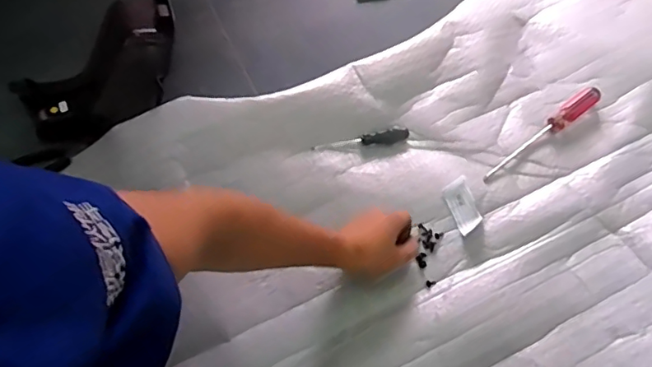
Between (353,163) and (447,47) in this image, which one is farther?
(447,47)

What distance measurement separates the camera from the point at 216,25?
884 mm

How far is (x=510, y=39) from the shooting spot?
87.0 cm

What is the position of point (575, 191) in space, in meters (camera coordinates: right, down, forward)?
(0.348, 0.011, 0.752)

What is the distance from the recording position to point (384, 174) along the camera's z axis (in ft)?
2.492

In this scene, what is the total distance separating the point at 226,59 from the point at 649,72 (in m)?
0.661

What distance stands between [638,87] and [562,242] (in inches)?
11.79

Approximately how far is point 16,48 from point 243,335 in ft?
2.119

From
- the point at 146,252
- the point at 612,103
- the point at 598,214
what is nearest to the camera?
the point at 146,252

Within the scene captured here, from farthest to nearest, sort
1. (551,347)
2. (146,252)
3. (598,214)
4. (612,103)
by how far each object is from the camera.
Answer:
(612,103) → (598,214) → (551,347) → (146,252)

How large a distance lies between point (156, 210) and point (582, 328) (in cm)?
54.2

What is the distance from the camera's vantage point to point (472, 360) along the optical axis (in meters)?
0.650

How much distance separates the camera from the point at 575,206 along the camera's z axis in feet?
2.433

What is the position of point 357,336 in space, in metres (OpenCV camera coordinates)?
(0.040, 0.191, 0.673)

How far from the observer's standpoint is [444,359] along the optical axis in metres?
0.648

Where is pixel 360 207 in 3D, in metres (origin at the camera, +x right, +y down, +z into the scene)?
(0.048, 0.033, 0.742)

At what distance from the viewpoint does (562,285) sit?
69.3 cm

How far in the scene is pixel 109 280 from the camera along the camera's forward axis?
0.266 metres

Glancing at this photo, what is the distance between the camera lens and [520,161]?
77.6 cm

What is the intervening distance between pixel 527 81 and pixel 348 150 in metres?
0.310

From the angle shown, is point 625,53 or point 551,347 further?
point 625,53

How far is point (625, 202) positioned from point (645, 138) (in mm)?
119
